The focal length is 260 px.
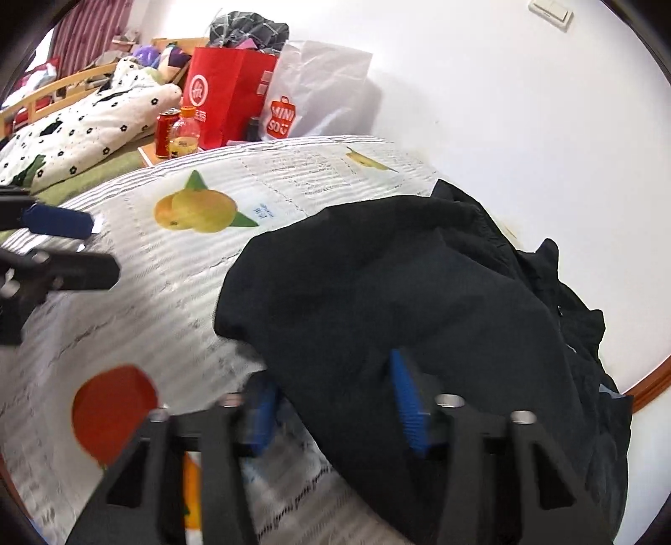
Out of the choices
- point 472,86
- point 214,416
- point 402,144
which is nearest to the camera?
point 214,416

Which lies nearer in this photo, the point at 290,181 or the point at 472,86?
the point at 290,181

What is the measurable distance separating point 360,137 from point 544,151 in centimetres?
36.1

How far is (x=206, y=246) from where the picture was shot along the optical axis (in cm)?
16.1

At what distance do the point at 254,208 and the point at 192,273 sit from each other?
8.4 centimetres

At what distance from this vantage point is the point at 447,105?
0.396 meters

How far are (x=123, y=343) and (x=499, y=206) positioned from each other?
0.585m

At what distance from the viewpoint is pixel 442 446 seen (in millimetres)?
60

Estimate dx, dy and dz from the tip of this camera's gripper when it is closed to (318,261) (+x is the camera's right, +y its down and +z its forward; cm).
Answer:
(-1.4, -4.8, 1.1)

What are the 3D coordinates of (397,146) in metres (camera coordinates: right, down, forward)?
(0.115, -0.283, 0.471)

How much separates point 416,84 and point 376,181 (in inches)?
12.56

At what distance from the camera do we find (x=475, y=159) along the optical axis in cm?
42.3

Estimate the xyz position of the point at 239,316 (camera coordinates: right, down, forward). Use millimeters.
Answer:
(-47, 15, 113)

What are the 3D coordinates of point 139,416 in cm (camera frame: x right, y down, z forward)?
(-10.0, 6.6, 8.5)

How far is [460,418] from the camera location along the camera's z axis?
6.4cm

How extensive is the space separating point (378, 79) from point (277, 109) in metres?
0.238

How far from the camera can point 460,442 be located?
2.17 inches

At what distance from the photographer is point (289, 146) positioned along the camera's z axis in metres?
0.302

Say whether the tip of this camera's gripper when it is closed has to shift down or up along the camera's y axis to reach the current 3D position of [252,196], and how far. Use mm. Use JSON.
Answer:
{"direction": "up", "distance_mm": 114}

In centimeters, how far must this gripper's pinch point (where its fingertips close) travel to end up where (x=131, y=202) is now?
20.6

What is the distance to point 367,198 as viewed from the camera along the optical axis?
0.926 feet

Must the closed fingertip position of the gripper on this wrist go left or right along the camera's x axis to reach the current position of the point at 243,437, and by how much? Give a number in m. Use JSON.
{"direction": "left", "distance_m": 0.029}

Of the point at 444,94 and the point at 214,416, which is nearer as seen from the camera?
the point at 214,416

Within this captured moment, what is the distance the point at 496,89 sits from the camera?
0.321m

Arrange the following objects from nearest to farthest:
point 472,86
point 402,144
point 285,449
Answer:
1. point 285,449
2. point 472,86
3. point 402,144

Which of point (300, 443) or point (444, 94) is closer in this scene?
point (300, 443)

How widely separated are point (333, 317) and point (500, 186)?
0.479m
